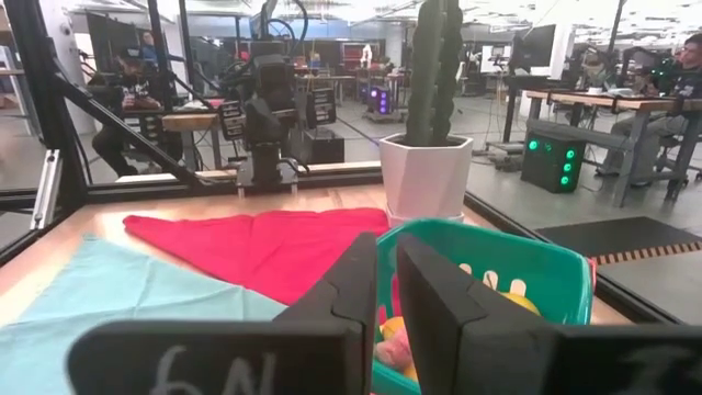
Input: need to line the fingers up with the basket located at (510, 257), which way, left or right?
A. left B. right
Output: B
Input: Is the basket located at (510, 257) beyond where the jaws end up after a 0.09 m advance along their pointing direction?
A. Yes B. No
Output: A
